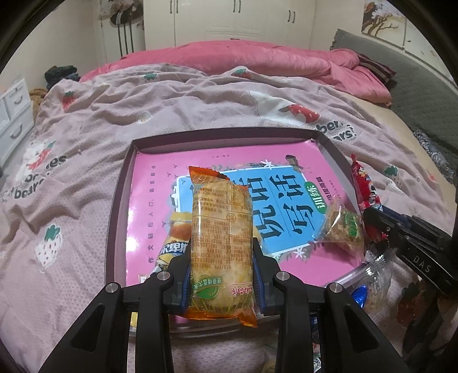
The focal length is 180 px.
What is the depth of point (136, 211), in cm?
17.8
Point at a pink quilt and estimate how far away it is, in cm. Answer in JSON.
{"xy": [337, 67], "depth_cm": 67.1}
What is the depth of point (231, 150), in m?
0.249
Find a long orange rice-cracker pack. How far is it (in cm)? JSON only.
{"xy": [221, 237], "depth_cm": 9.7}
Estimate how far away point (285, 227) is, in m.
0.179
